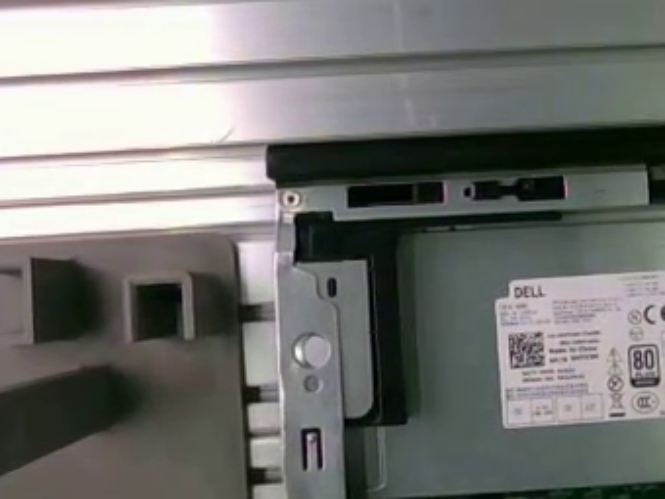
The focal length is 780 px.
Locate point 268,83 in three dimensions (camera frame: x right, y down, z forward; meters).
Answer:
(-0.030, -0.082, 0.392)

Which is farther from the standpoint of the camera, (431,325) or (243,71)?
(243,71)

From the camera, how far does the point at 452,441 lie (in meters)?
0.219

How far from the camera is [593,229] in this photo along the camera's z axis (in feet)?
0.711

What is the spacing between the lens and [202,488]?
0.382 meters

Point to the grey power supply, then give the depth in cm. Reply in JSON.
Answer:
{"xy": [443, 451], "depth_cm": 22.0}

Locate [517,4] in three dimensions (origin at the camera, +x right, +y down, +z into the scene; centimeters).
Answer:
(9.3, -12.3, 38.1)

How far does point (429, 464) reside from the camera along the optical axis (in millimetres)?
220

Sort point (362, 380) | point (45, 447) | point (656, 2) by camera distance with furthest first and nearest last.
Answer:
point (656, 2), point (45, 447), point (362, 380)

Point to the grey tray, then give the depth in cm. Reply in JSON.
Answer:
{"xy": [180, 470], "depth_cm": 38.3}

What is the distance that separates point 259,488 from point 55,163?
189 mm

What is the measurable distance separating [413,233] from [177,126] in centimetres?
20.8

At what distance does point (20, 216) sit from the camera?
40.3 centimetres

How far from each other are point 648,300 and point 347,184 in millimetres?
93

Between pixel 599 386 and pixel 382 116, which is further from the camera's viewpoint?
pixel 382 116

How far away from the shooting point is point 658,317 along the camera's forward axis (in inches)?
8.44

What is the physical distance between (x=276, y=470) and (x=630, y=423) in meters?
0.213

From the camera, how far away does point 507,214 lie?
8.38 inches

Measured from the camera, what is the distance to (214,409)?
1.257ft
